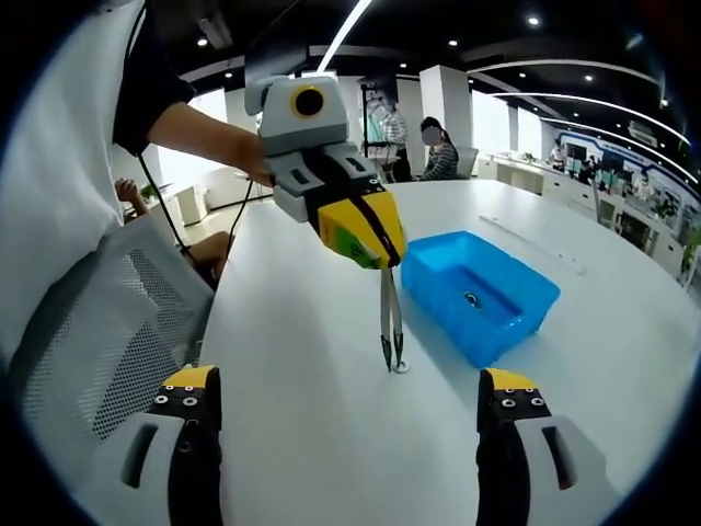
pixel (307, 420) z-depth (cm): 14.5
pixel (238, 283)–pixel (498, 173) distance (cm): 322.1
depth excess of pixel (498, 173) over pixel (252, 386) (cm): 224.3
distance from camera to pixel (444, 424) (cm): 13.1
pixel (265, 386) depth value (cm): 17.2
